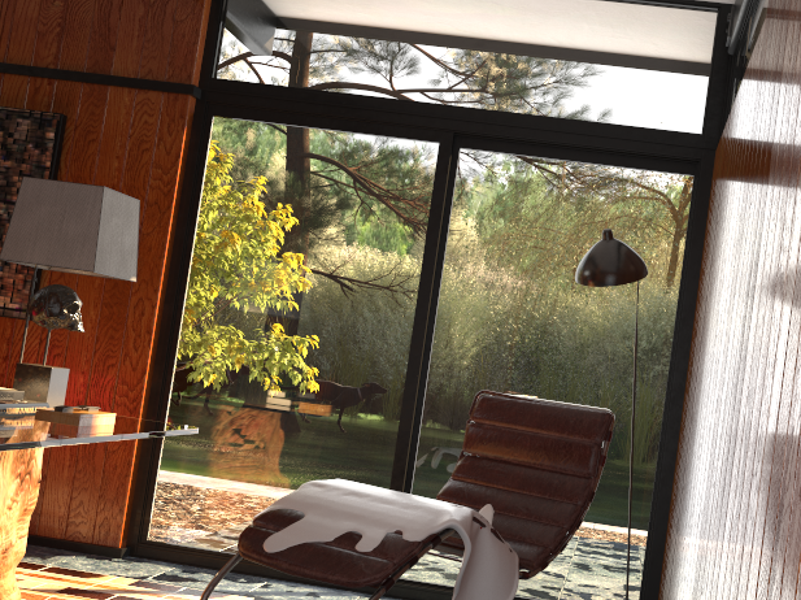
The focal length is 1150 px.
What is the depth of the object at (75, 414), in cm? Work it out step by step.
Endpoints: (35, 414), (115, 416)
Physical span ~ 23.9 cm
Span in pixels = sqrt((115 - 35)**2 + (416 - 414)**2) = 80 px
Distance = focal length * physical span / span in pixels = 1150 * 23.9 / 80 = 343.6 cm
